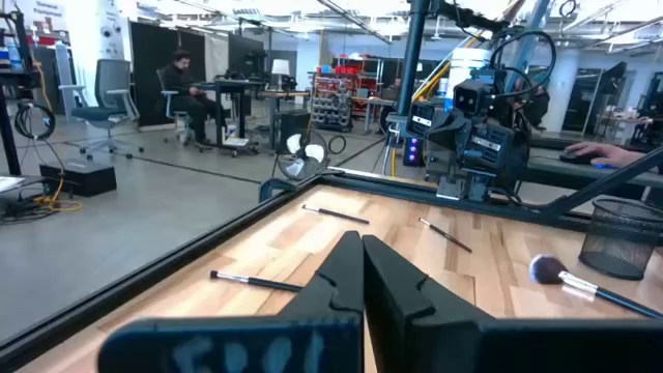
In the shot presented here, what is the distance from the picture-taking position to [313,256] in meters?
0.39

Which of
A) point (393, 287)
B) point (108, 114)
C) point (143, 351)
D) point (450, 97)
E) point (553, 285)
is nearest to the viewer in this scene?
point (143, 351)

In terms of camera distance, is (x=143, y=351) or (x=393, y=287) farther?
(x=393, y=287)

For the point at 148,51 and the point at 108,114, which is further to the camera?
the point at 148,51

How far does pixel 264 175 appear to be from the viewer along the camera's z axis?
2.81 metres

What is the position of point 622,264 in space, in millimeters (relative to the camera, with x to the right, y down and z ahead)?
(348, 91, 402)

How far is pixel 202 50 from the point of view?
4.06 metres

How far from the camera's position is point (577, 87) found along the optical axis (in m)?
3.16

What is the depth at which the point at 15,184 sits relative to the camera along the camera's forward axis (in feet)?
6.50

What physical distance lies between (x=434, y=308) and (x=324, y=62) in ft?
14.16

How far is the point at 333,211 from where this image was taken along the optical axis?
493mm

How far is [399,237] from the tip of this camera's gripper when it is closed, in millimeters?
345

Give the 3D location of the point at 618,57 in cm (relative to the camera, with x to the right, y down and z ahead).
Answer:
(272.8, -126.7, 318.2)

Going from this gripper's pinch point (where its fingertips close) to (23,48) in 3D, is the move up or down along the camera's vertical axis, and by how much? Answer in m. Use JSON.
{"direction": "up", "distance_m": 1.032}

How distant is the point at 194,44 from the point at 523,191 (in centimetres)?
431.1

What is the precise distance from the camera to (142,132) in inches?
153.86

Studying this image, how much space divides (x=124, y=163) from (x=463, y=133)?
3.17 metres

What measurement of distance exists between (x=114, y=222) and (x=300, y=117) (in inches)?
75.83

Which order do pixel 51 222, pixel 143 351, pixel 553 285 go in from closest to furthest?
pixel 143 351, pixel 553 285, pixel 51 222

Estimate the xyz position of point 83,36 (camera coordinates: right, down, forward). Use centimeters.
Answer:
(-262.4, -159.7, 346.6)

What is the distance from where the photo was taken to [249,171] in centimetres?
289.1

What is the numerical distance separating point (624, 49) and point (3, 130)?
16.307 ft

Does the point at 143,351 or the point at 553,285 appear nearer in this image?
the point at 143,351

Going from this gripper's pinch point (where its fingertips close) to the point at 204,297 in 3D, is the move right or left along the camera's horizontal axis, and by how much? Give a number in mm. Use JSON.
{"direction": "left", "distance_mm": 135}

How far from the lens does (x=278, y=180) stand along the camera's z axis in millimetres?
591

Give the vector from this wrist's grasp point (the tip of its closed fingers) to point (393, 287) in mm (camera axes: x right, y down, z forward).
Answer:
(2, 2, -39)

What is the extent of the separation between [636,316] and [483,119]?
307 millimetres
